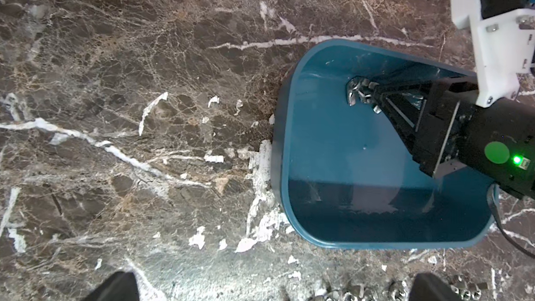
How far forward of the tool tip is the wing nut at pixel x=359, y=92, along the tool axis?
237 millimetres
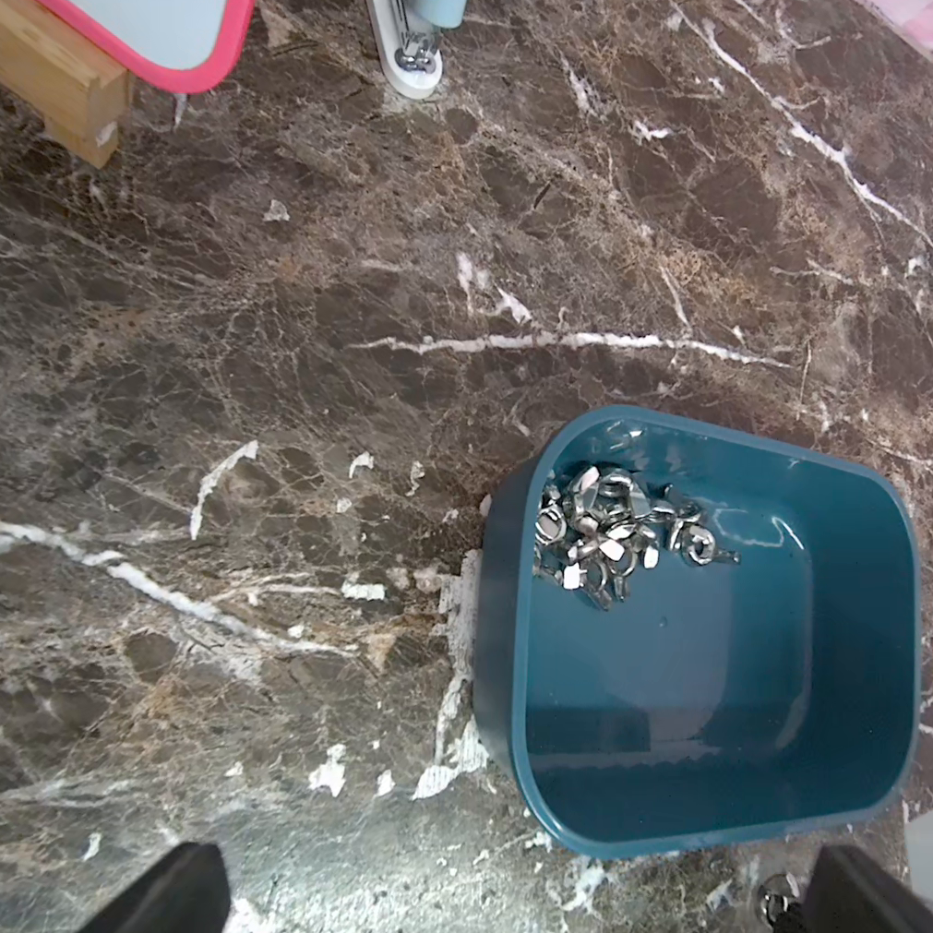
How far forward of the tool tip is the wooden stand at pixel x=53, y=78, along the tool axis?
147 millimetres
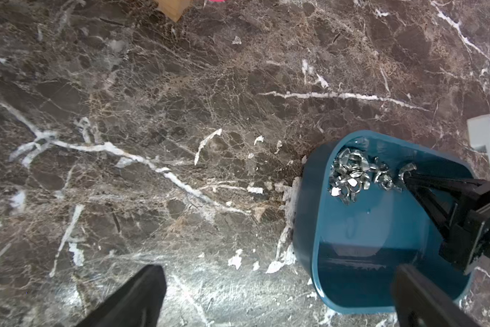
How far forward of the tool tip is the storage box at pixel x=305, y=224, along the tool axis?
114 millimetres
